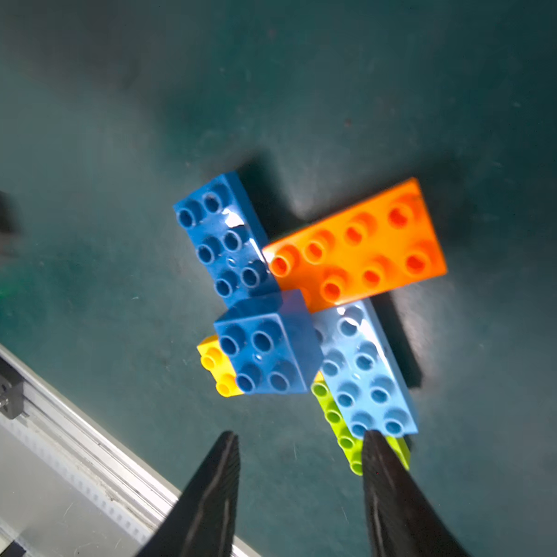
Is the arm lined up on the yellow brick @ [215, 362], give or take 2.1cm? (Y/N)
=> N
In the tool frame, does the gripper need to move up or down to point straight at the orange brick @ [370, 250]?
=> Move the gripper up.
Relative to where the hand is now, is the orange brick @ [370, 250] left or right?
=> Right, as far as I can tell.
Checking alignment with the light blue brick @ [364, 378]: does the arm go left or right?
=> Looks like right.
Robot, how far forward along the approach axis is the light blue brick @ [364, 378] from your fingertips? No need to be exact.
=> It's 0.04m.
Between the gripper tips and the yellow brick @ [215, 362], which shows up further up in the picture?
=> The yellow brick @ [215, 362] is further up in the picture.
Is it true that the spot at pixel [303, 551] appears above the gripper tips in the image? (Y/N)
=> N.
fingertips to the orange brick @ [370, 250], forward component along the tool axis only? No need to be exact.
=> Looks like 0.04m.
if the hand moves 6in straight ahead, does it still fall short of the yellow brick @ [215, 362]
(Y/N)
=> N
